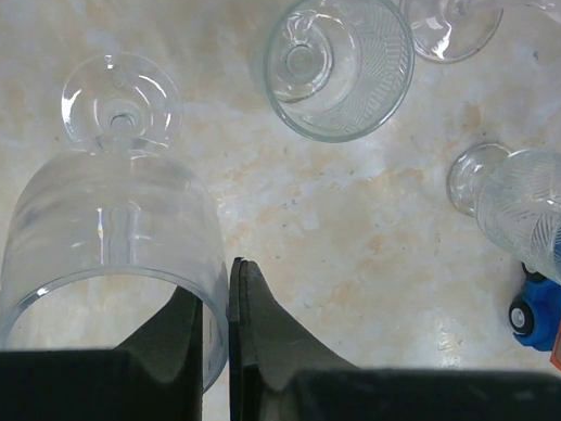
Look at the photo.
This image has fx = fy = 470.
the spot at column 287, row 349 depth value (centimeters) = 8.1
the spot at column 254, row 370 vs the spot at column 309, row 124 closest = spot at column 254, row 370
the spot at column 469, row 150 z distance from camera (centimeters) = 35.8
